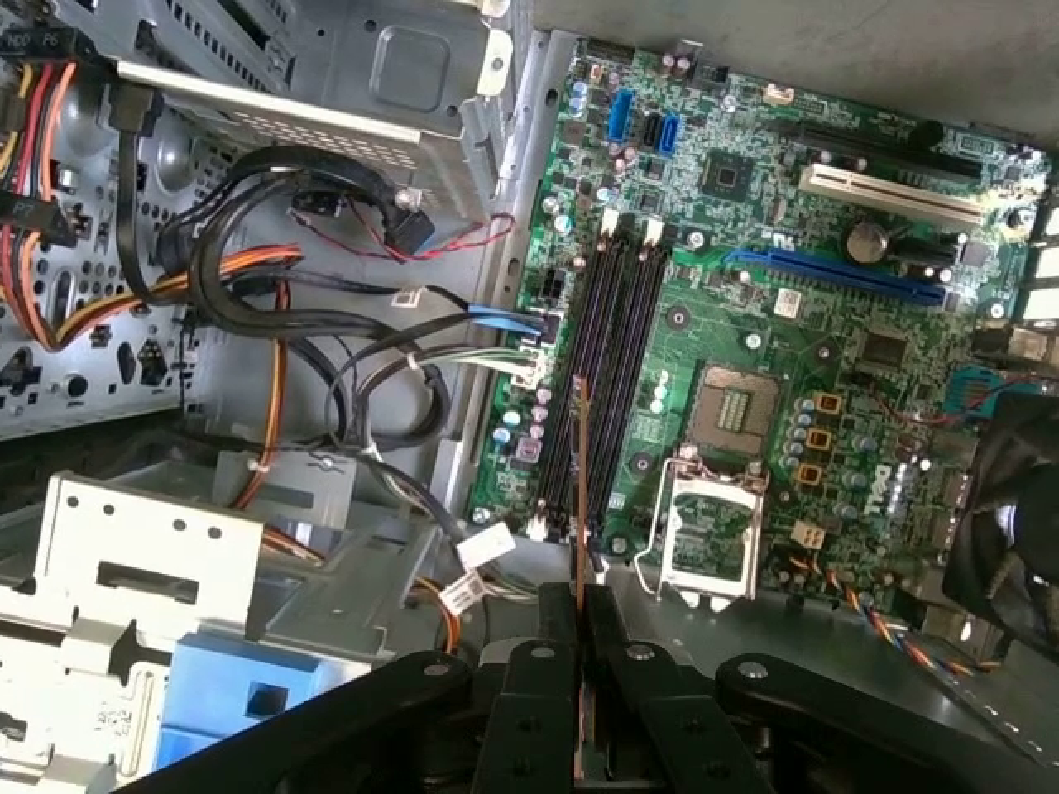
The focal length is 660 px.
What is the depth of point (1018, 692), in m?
0.268
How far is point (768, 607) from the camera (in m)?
0.339
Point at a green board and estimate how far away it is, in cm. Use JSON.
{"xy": [811, 338], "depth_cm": 32.6}
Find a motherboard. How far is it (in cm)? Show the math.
Location: (766, 268)
Edge pixels: (719, 594), (830, 98)
Apparent size = √((830 − 719)² + (594 − 98)²) = 508 px
True size ≈ 24.6 cm
Distance from the camera = focal length × true size / apparent size = 660 × 24.6 / 508 = 32.0 cm
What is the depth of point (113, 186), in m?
0.238
